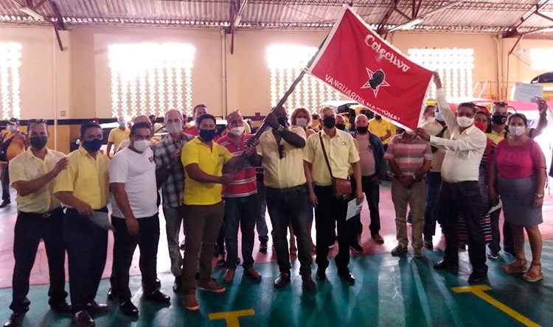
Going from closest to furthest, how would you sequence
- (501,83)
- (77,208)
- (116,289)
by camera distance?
(77,208) → (116,289) → (501,83)

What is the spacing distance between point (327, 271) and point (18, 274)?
112 inches

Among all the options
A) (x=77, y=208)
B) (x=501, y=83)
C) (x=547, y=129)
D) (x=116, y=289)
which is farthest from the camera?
(x=501, y=83)

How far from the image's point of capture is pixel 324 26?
15.0 metres

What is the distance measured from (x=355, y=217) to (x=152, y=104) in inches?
437

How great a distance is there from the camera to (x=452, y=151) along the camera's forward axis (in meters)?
4.16

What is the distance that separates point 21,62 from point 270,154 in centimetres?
1326

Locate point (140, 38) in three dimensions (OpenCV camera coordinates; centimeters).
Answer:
(-465, -427, 1409)

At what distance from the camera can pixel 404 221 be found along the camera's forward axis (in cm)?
487

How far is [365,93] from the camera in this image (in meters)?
3.71

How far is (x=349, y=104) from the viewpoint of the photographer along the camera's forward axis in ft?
39.8

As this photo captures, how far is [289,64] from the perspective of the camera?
50.3 feet

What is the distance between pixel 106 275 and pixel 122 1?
35.6 feet

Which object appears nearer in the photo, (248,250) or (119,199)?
(119,199)

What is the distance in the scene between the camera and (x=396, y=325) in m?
3.25

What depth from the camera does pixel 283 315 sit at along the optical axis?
3428 mm

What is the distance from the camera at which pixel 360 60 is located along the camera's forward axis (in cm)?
373

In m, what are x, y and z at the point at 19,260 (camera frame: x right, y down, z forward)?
(-2.04, 0.77, 3.27)

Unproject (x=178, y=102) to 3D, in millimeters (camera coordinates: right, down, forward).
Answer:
(-3480, -2167, 14695)

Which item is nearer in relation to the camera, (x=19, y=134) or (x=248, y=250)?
(x=248, y=250)

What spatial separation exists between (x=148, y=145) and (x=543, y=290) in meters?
3.82

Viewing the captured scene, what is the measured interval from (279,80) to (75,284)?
12.8 m

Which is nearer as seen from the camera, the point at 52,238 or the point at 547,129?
the point at 52,238
